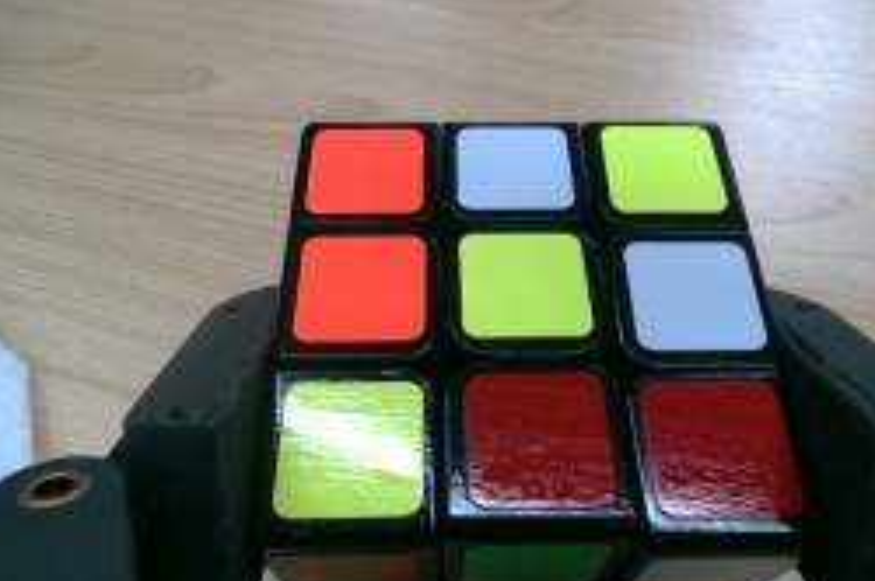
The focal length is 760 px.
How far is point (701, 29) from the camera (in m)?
0.220
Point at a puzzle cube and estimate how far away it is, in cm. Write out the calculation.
Position in the image: (523, 383)
Endpoints: (278, 388), (782, 388)
Apparent size = 782 − 278 = 504 px
Real size ≈ 4.9 cm
Distance = focal length × real size / apparent size = 760 × 4.9 / 504 = 7.4 cm
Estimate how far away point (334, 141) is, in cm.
8.7
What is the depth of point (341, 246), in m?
0.079
